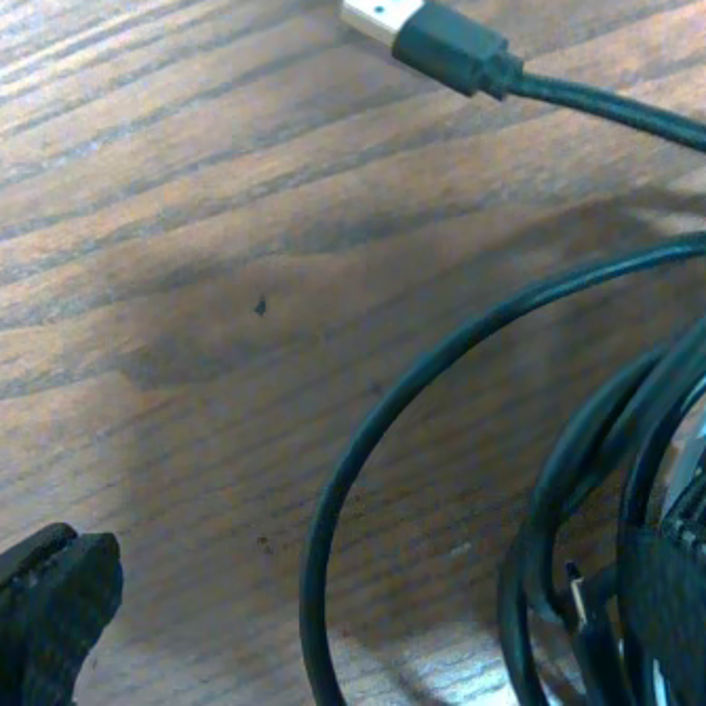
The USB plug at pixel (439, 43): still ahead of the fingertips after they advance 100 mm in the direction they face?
No

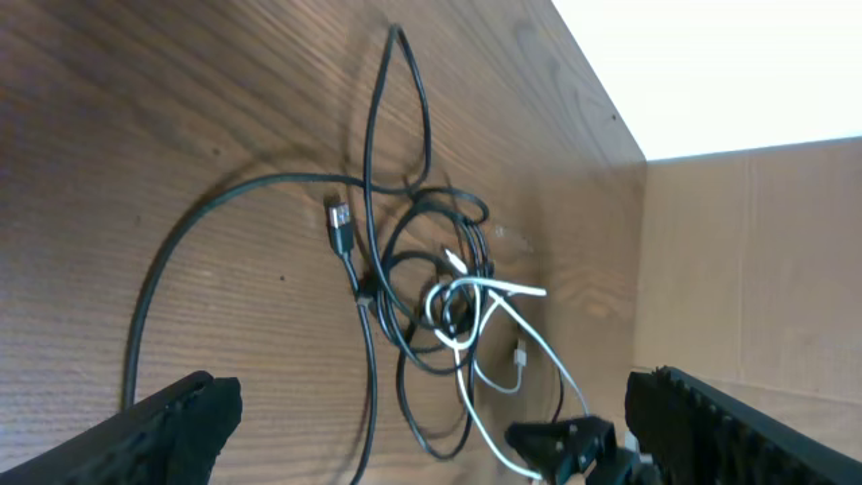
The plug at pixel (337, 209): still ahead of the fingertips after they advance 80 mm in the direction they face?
Yes

